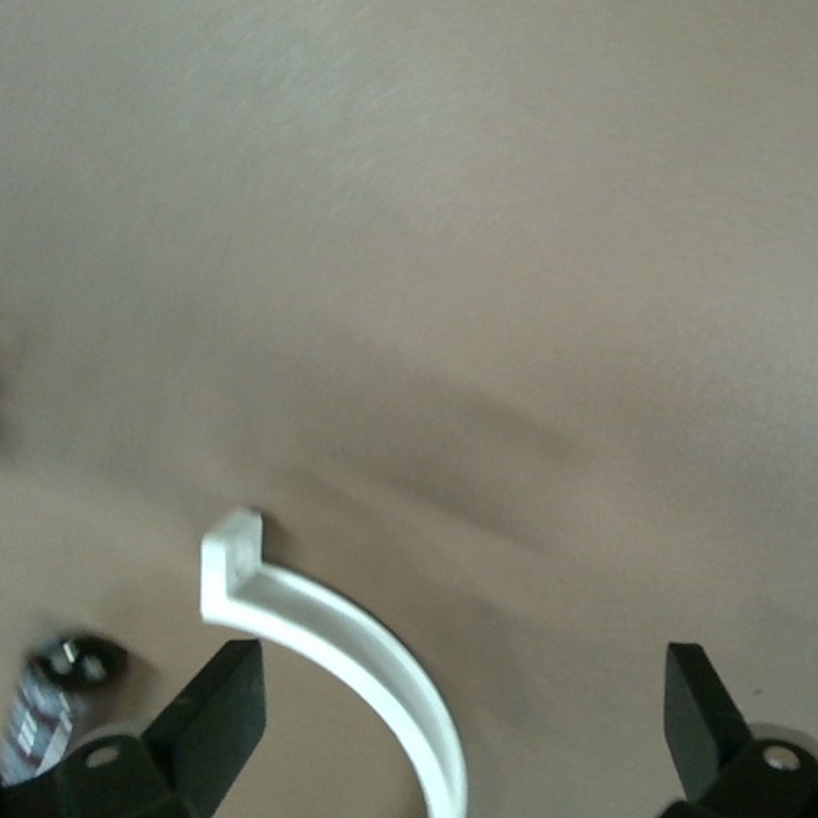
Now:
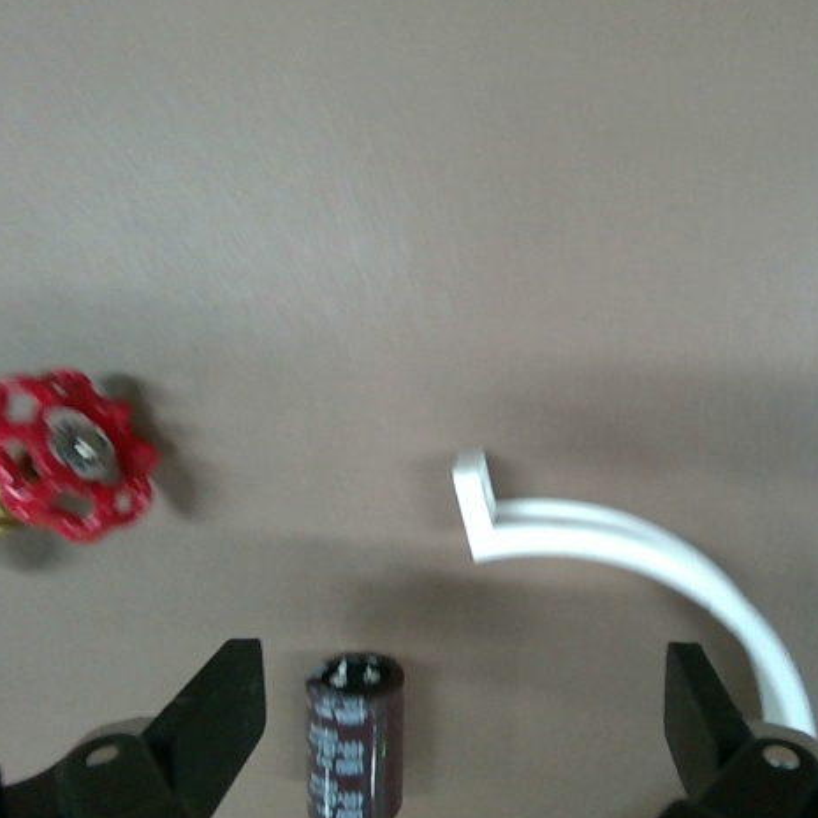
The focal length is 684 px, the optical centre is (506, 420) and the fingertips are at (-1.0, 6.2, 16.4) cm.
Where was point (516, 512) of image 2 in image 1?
[270, 582]
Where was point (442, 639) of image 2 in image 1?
[173, 652]
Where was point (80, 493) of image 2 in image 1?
out of view
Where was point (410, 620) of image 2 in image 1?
[152, 624]
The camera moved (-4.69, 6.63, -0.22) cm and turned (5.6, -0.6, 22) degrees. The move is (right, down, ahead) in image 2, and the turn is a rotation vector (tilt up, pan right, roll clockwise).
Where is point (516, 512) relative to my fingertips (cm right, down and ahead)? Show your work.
In image 1: (270, 582)
Lens distortion: small
Without the rotation = (270, 582) rotated by (-5.6, 0.6, -22) degrees = (363, 731)
Shift in y = 731 - 512 = 219 px
Pixels from centre = 731 - 420 = 311 px
Depth = (focal length × move down - pixels from centre × move ahead) / shift = (684 × 6.63 - 311 × (-0.22)) / 219 = (4534.92 - (-68.42)) / 219 = 4603.34 / 219 = 21.0 cm
Right of the camera = (x - centre x) × depth / focal length = (516 - 506) × 21.0 / 684 = 0.3 cm
Down from the camera = (y - centre y) × depth / focal length = (512 - 420) × 21.0 / 684 = 2.8 cm
From the fingertips = (right, down, depth) - fingertips = (0.3, 2.8, 21.0) - (-1.0, 6.2, 16.4) = (1.3, -3.4, 4.6) cm
If I closed now, would that point be between the fingertips? no
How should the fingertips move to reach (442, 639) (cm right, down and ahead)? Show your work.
In image 1: (173, 652)
Lens distortion: small
Without the rotation = (173, 652) rotated by (-5.6, 0.6, -22) degrees = (295, 840)
Shift in y = 840 - 639 = 201 px
Pixels from centre = 840 - 420 = 420 px
Depth = (focal length × move down - pixels from centre × move ahead) / shift = (684 × 6.63 - 420 × (-0.22)) / 201 = (4534.92 - (-92.4)) / 201 = 4627.32 / 201 = 23.0 cm
Right of the camera = (x - centre x) × depth / focal length = (442 - 506) × 23.0 / 684 = -2.2 cm
Down from the camera = (y - centre y) × depth / focal length = (639 - 420) × 23.0 / 684 = 7.4 cm
From the fingertips = (right, down, depth) - fingertips = (-2.2, 7.4, 23.0) - (-1.0, 6.2, 16.4) = (-1.2, 1.2, 6.6) cm
If I closed now, would that point be between the fingertips? no
